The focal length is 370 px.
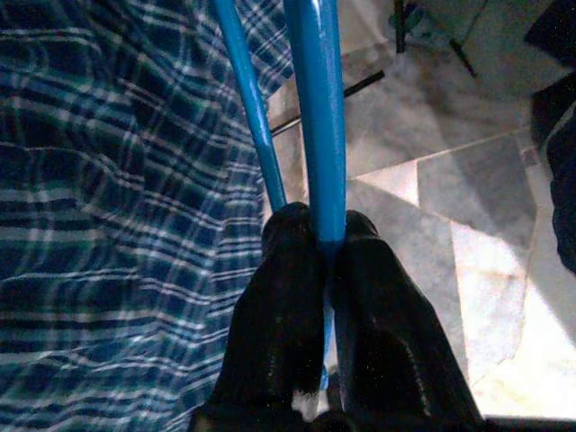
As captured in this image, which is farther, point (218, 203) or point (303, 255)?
point (218, 203)

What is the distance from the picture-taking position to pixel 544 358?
738 millimetres

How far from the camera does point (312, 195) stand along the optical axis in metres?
0.073

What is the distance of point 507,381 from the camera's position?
29.18 inches

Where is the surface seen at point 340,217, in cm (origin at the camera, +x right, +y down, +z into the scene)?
(1.0, 0.1, 7.5)

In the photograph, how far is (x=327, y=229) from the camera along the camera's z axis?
0.076m

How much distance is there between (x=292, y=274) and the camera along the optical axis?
6.7cm

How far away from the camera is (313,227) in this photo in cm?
7.8

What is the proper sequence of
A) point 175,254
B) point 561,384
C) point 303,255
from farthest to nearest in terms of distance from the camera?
point 561,384
point 175,254
point 303,255

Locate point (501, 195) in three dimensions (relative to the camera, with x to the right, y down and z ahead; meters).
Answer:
(0.458, -0.037, 0.788)

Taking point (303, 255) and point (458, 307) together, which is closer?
point (303, 255)

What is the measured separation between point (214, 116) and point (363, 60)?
0.745 metres

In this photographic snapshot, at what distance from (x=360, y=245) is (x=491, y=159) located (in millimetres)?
855

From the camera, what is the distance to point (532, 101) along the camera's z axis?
81.6cm

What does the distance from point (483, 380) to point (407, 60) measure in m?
0.718

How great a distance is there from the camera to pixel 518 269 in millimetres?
759

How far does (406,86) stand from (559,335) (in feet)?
2.021

